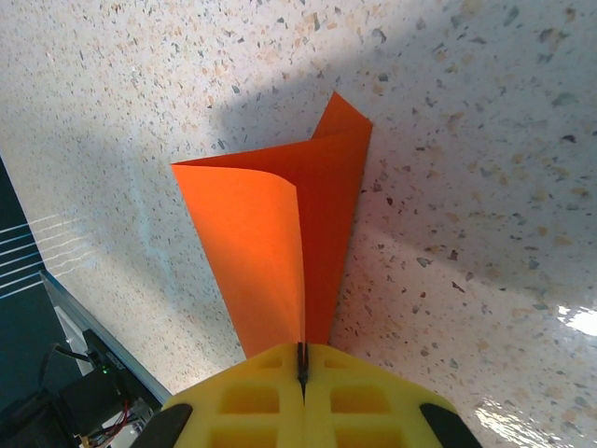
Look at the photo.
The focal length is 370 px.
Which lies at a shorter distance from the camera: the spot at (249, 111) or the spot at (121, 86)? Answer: the spot at (249, 111)
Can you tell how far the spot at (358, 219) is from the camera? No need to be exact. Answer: 123mm
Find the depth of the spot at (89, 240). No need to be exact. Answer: 357mm
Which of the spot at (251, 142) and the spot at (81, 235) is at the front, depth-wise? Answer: the spot at (251, 142)
